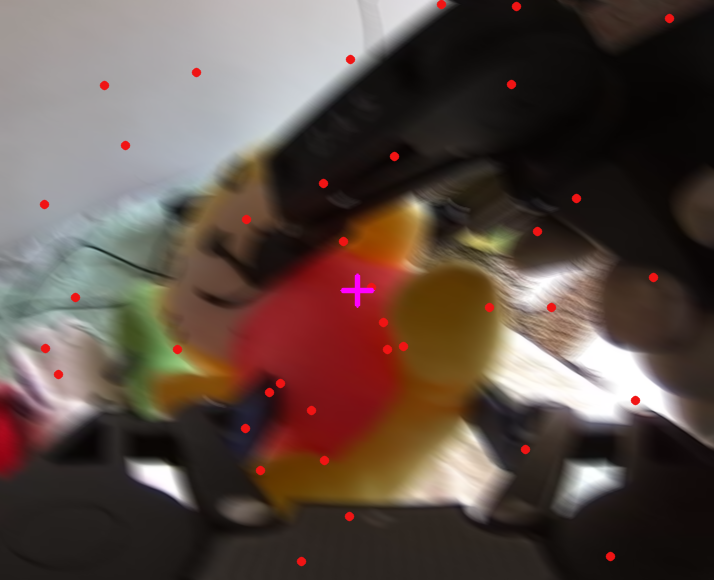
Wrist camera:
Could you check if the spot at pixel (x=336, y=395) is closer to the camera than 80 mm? No
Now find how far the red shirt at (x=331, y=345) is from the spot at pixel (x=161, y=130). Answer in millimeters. 639 mm
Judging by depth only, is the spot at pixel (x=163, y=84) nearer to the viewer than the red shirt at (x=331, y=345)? No
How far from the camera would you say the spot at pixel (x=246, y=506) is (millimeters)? 63 mm
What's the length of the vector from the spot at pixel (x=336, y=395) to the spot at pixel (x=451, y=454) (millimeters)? 237 mm
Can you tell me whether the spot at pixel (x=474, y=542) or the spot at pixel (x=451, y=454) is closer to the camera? The spot at pixel (x=474, y=542)
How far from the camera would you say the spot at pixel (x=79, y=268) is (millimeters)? 511 mm
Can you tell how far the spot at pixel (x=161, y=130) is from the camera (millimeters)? 627 mm
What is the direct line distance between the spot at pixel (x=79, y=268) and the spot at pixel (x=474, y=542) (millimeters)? 599 mm
